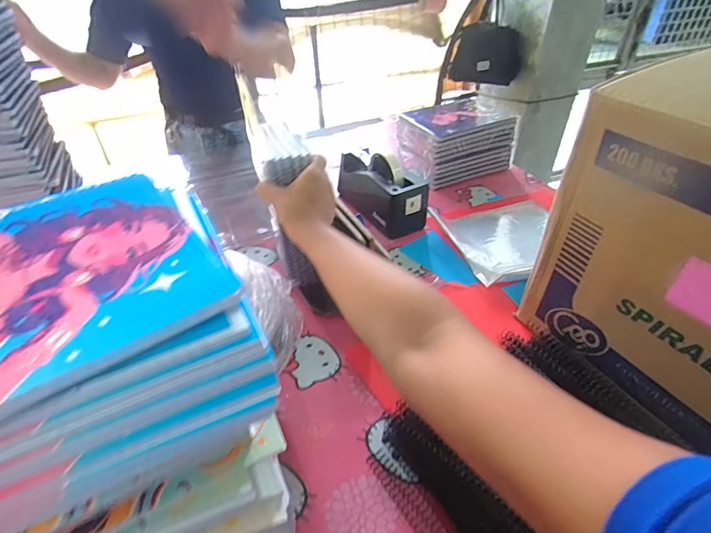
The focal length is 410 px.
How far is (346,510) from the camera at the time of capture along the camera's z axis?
0.387 meters

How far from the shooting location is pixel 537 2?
1594mm

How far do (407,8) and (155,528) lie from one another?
188.3 cm

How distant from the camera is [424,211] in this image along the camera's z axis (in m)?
0.733

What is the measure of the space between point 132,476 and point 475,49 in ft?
6.449

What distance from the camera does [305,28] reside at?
4.992ft

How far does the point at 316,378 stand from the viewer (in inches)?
19.62

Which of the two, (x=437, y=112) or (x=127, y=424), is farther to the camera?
(x=437, y=112)

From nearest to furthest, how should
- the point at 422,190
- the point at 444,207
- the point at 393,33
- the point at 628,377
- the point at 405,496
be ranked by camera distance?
the point at 405,496 → the point at 628,377 → the point at 422,190 → the point at 444,207 → the point at 393,33

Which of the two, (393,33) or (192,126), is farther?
(393,33)

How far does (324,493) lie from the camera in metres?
0.398

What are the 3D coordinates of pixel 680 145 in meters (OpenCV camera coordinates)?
(0.259, -0.096, 0.338)

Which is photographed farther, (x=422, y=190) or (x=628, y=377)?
(x=422, y=190)

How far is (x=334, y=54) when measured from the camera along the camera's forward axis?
64.25 inches

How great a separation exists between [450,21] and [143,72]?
1.240 m

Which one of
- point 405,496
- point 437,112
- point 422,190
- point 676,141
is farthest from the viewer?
point 437,112

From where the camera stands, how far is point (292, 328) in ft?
1.766

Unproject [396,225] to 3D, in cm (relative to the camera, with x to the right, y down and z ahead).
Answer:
(7.0, -7.1, 71.2)

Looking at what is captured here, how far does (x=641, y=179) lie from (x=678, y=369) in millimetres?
179

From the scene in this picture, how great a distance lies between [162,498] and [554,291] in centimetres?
45.3

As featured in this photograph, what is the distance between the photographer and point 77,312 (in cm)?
17.5

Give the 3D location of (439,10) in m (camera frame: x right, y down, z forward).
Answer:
(0.326, -1.000, 1.619)

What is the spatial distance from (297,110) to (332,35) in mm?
307
